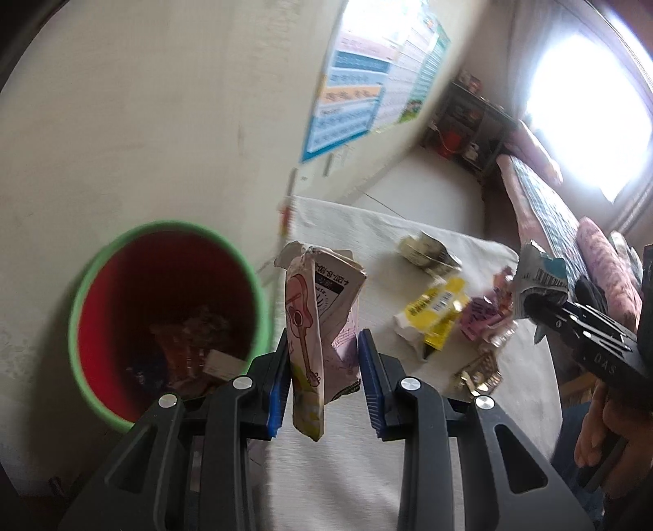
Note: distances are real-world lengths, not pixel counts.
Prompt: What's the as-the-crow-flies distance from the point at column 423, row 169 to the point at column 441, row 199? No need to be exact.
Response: Around 0.3 m, point to point.

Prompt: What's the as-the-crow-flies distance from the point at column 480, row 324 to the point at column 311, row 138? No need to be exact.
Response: Around 0.5 m, point to point.

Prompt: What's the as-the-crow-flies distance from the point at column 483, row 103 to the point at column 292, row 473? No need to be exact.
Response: Around 2.6 m, point to point.

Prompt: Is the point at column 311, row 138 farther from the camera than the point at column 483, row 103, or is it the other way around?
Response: The point at column 483, row 103 is the more distant one.

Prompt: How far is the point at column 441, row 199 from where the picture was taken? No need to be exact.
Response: I'd estimate 1.5 m.

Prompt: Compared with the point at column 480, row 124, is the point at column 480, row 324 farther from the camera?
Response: No.

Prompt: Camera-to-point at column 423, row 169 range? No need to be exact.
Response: The depth is 1.7 m.

